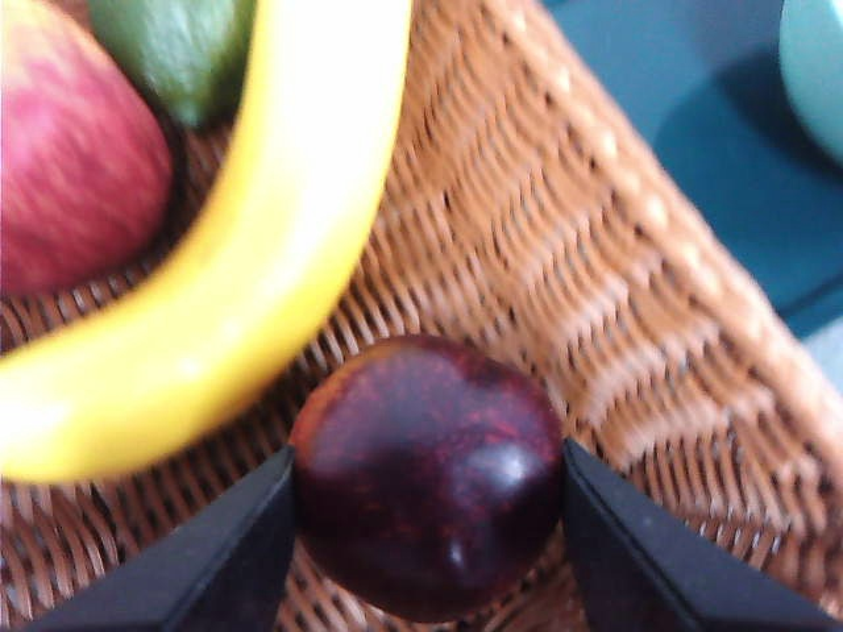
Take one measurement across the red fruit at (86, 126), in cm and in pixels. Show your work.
Physical span: about 6.0 cm
Endpoints: (86, 29), (86, 279)
Span in pixels = 279 - 29 = 250 px
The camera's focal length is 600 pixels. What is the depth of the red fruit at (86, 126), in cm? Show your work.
Depth = focal length * physical span / span in pixels = 600 * 6.0 / 250 = 14.4 cm
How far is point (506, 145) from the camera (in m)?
0.166
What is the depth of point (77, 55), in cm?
13.5
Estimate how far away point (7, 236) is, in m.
0.129
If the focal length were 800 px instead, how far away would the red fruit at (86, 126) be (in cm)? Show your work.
Depth = focal length * physical span / span in pixels = 800 * 6.0 / 250 = 19.2 cm
